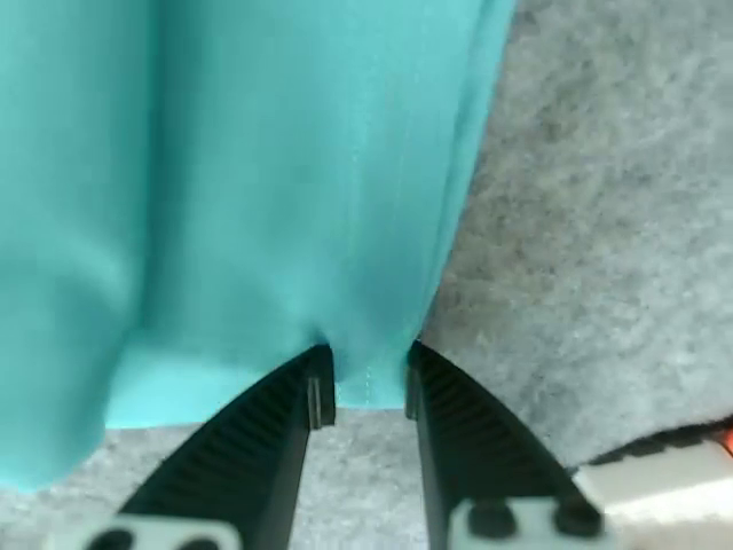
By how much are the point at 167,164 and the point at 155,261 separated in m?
0.021

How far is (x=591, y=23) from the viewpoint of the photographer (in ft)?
0.296

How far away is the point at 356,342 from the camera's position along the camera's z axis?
0.119m

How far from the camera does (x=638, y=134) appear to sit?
0.344 ft

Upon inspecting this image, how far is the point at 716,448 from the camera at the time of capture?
177mm

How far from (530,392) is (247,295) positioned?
0.087 metres

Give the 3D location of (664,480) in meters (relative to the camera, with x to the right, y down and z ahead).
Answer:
(0.098, 0.066, 0.168)

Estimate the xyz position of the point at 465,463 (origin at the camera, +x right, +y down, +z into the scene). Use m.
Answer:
(0.018, 0.032, 0.090)

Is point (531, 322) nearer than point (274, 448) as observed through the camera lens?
No

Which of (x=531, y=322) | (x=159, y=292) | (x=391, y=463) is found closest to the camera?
(x=159, y=292)

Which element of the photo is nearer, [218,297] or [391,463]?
[218,297]

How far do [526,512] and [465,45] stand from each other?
75mm

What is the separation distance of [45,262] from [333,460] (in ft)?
0.305

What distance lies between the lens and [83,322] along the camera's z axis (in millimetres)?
96

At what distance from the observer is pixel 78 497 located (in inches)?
5.41

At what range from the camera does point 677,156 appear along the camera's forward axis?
110 millimetres

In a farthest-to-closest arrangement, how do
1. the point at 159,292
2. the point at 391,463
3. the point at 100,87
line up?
the point at 391,463 → the point at 159,292 → the point at 100,87

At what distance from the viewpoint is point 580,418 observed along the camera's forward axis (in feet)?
0.524

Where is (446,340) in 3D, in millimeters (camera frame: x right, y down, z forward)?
(20, 16, 129)

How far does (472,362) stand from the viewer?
13.6 centimetres

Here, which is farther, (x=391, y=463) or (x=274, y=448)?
(x=391, y=463)

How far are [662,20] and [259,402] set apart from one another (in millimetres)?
104

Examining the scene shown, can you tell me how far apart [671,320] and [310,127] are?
0.367 feet
